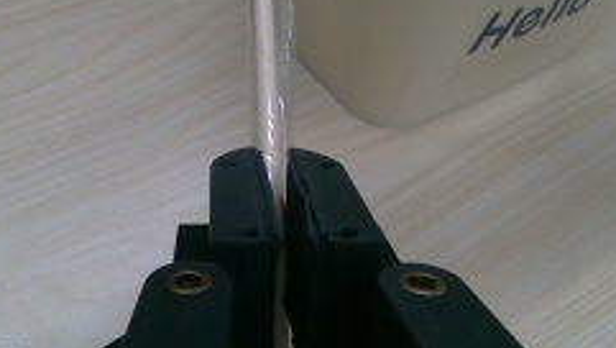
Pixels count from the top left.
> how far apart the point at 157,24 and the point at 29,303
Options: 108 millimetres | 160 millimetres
160 millimetres
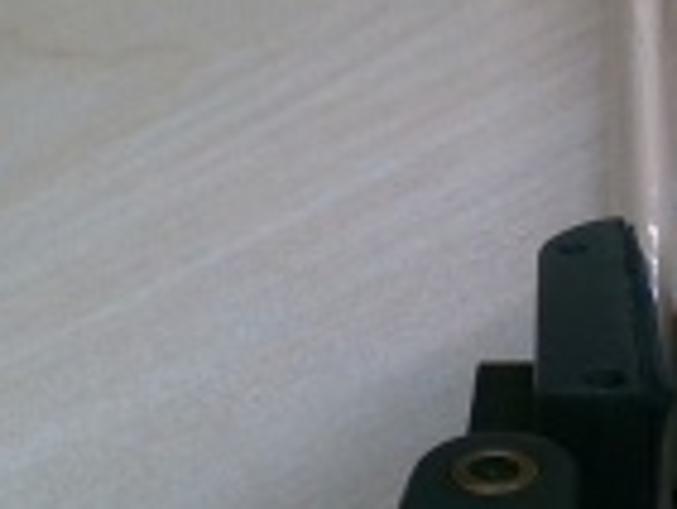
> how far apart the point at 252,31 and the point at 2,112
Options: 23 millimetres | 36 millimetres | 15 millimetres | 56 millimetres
36 millimetres
